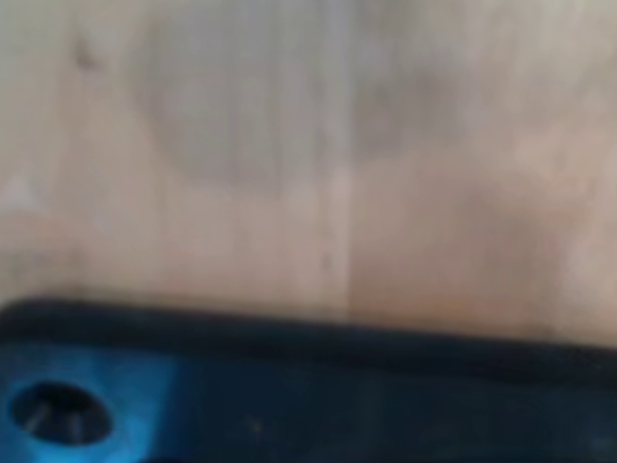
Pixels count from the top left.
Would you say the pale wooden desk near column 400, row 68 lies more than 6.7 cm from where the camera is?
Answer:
yes
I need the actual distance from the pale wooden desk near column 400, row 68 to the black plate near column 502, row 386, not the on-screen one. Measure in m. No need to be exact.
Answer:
0.04
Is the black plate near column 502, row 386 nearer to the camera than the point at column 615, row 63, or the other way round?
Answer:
point at column 615, row 63
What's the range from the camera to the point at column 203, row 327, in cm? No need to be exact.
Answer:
14
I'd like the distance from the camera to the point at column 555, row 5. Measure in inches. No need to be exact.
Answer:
4
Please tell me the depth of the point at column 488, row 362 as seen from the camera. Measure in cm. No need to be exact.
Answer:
13
